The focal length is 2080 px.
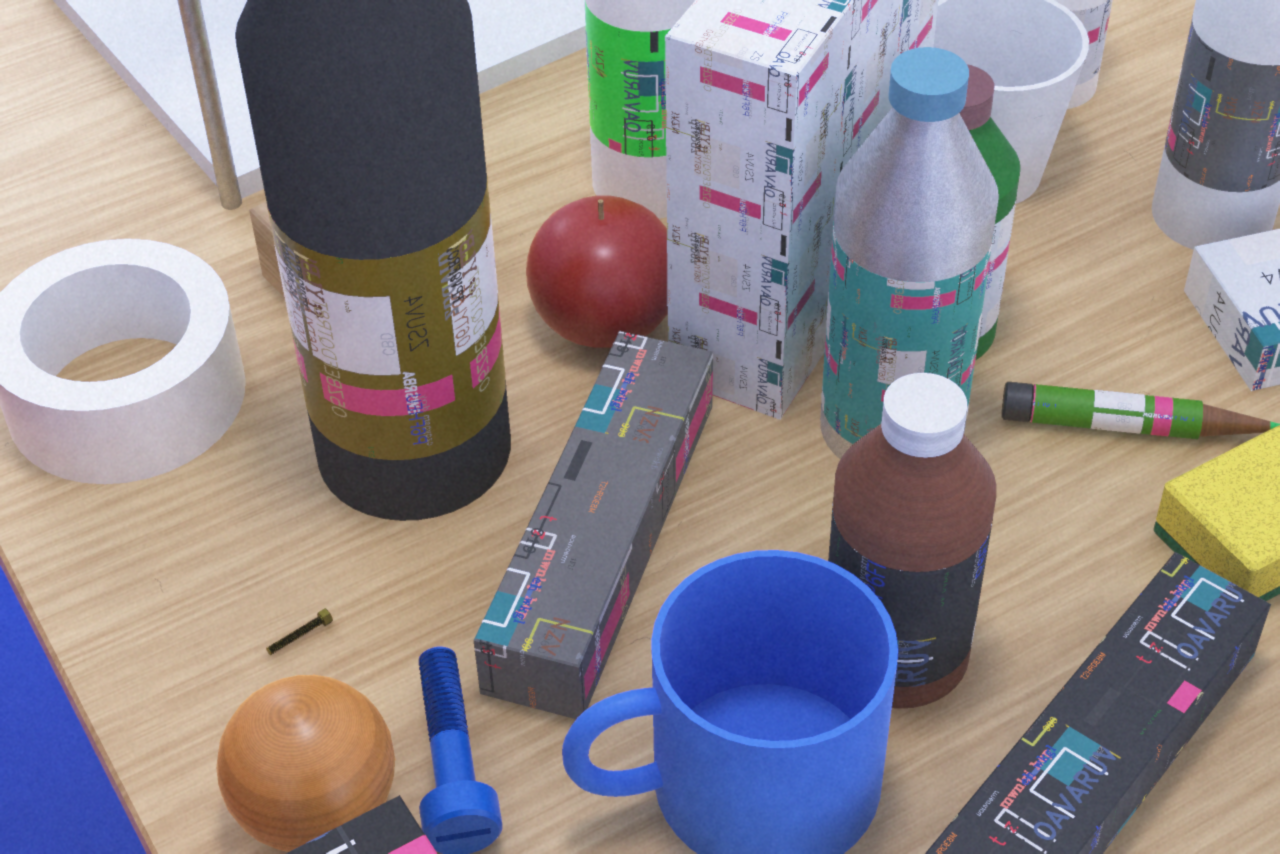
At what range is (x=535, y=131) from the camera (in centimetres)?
109.3

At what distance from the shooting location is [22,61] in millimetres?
1141

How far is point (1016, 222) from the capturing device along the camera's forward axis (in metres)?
1.04

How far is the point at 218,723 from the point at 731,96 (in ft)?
1.07

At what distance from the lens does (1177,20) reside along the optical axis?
1.15 metres

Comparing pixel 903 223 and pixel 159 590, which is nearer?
pixel 903 223

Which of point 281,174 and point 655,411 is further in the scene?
point 655,411

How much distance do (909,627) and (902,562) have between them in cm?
3.9

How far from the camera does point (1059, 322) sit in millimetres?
989

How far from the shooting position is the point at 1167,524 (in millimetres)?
887

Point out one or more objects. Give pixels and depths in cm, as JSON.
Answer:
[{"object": "mug", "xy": [761, 681], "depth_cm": 84.2}, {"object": "bolt", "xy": [457, 791], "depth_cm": 78.0}]

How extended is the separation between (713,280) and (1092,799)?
28.0 cm

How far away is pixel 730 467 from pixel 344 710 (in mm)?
237

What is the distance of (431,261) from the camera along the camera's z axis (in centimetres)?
80.8

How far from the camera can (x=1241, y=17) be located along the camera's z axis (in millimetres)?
923

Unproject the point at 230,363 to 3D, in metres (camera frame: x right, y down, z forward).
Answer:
(-0.185, -0.029, 0.938)

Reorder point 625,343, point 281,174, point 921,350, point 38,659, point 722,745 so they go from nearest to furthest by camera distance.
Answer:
point 722,745, point 281,174, point 921,350, point 625,343, point 38,659

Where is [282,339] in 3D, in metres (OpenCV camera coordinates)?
(-0.170, -0.042, 0.990)
